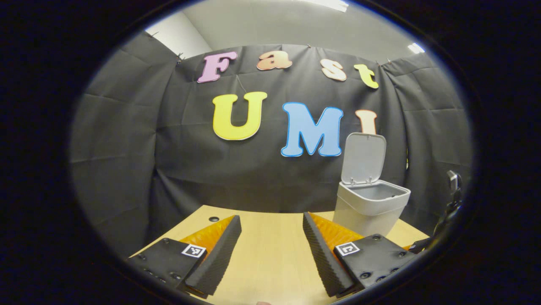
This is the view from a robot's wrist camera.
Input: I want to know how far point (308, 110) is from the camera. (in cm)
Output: 70.2 cm or so.
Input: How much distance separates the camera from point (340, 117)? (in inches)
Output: Somewhere near 27.5 in.
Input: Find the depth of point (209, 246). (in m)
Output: The camera is 0.072 m from point (209, 246).
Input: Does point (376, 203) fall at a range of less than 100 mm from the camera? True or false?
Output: False
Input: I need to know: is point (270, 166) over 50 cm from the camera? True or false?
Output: True
